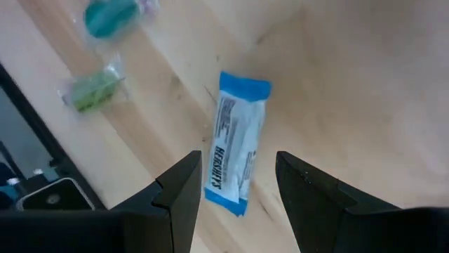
After a quarter turn clockwise of the image, which of the green candy seen at (92, 92) or the blue-and-white wrapped bar lies closer to the left edge?
=> the blue-and-white wrapped bar
If the teal candy seen at (111, 16) were pushed to the left in the image, would it end up nearer the photo's centre?
=> no
After rotating this photo by 360 degrees, is the green candy seen at (92, 92) to the left or right of the blue-and-white wrapped bar?
=> left
For the teal candy seen at (111, 16) to have a smaller x coordinate than the blue-and-white wrapped bar, which way must the x-axis increase across the image: right or left?
=> right
